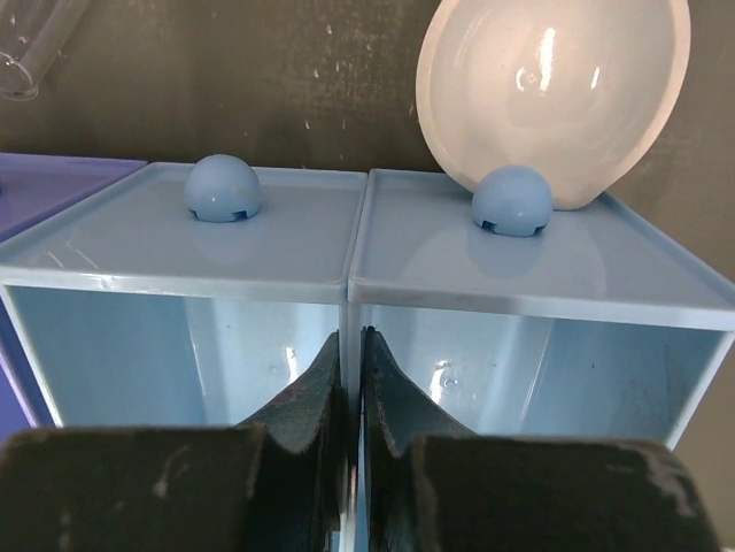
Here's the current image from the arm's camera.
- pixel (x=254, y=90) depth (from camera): 14.3cm
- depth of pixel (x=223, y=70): 14.2cm
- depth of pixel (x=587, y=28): 11.0cm
